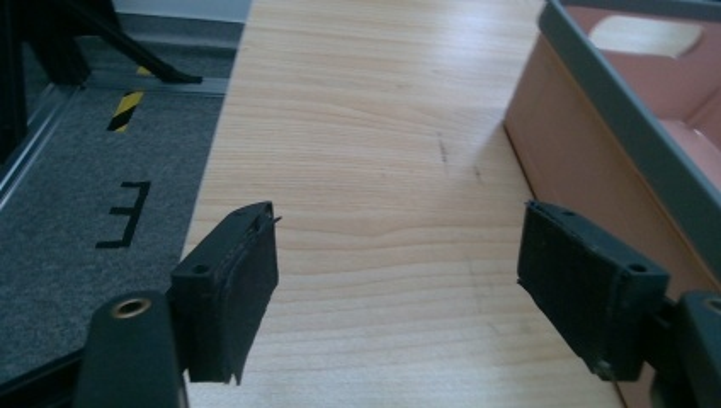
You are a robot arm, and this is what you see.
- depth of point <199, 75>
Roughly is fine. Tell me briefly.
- Maybe 51 in.
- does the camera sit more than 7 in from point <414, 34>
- Yes
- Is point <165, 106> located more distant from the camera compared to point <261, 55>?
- Yes
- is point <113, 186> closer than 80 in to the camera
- Yes
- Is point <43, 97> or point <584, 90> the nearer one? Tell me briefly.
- That's point <584, 90>.
